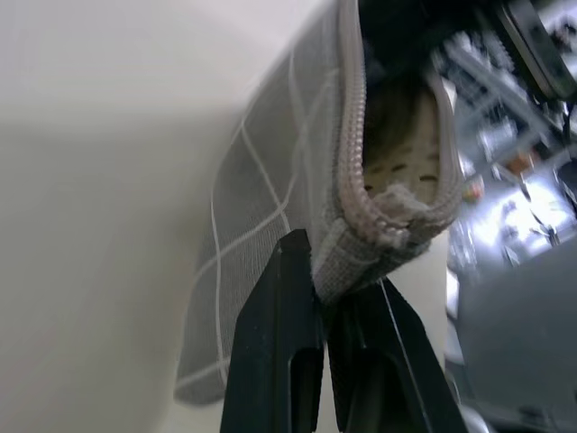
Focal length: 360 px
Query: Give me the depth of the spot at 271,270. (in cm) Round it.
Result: 7
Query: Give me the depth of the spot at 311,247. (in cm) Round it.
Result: 7
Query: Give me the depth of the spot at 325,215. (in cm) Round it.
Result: 6
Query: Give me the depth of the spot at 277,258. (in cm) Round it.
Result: 7
